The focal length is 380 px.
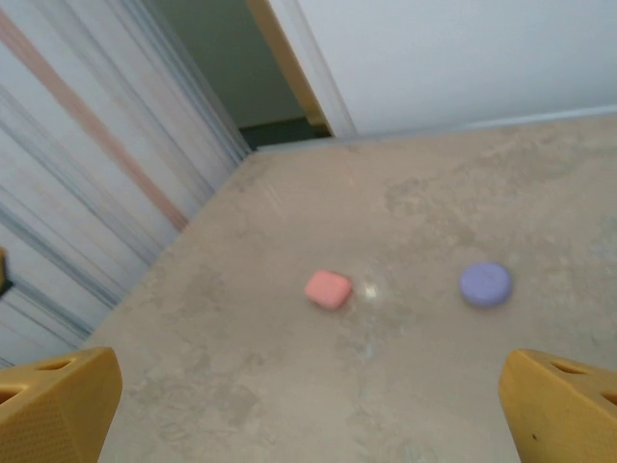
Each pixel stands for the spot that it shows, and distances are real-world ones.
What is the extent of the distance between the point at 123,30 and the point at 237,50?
2.260m

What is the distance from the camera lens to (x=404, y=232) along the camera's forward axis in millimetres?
510

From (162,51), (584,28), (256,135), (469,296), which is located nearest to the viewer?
(469,296)

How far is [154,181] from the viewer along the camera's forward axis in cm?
84.9

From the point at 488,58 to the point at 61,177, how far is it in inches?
30.87

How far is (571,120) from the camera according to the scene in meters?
0.514

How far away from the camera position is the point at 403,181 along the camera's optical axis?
591 millimetres

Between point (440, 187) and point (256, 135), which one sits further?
point (256, 135)

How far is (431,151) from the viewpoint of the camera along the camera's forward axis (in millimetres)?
612

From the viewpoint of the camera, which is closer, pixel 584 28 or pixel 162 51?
pixel 584 28

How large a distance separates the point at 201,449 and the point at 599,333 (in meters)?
0.407

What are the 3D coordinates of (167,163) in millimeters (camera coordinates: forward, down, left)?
(868, -150, 318)

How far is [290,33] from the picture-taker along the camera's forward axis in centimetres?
76.4

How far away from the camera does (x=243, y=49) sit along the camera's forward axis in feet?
9.164

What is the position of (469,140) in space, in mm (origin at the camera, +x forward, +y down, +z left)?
(585, -137, -253)

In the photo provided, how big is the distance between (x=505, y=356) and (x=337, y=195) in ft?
1.231

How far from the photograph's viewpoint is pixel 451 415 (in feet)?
1.068

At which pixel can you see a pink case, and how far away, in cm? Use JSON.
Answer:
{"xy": [329, 286], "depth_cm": 47.6}
